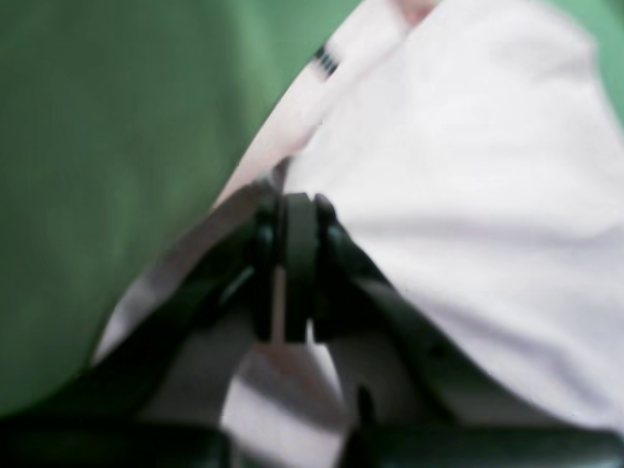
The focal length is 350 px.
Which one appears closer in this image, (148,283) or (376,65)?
(148,283)

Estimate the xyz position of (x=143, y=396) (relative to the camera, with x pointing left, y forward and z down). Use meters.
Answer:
(0.025, 0.050, 0.024)

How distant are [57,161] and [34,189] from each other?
0.019 m

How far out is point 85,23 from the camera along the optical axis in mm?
192

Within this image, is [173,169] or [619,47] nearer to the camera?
[173,169]

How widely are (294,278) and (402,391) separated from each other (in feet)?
0.139

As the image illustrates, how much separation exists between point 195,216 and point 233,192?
27 mm

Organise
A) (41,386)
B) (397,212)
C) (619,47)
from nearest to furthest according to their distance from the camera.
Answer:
(41,386) < (397,212) < (619,47)

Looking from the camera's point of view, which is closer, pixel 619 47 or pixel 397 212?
pixel 397 212

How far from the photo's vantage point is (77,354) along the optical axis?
0.582ft

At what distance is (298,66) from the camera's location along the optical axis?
0.791ft

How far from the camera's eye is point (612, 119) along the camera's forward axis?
0.365 m

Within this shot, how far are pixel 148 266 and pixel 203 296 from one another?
141 mm

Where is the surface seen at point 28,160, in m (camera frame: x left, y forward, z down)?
(0.149, 0.175, -0.039)

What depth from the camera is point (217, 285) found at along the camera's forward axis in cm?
7.6

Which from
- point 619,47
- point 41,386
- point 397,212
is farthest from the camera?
point 619,47

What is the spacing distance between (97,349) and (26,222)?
0.076 metres

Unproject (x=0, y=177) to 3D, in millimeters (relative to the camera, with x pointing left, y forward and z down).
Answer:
(161, 170, -29)

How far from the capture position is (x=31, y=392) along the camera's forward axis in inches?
6.65

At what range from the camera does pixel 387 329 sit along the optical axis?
0.223 feet

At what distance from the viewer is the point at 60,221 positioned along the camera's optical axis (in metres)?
0.179

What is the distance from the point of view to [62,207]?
0.180m

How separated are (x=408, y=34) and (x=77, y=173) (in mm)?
255
